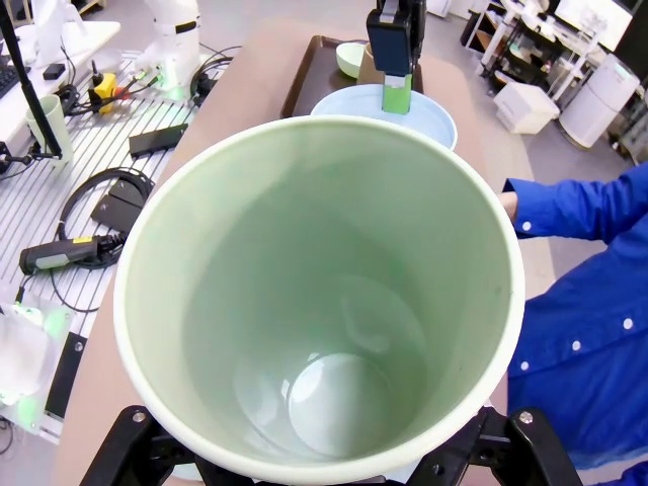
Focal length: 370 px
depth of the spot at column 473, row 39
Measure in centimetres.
296.4 cm.
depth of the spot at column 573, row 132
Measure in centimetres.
257.6 cm.
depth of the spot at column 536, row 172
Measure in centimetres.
226.9 cm.
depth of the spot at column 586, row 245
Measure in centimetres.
203.4 cm.
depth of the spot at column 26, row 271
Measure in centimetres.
51.9 cm.
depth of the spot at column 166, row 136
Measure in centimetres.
76.4 cm.
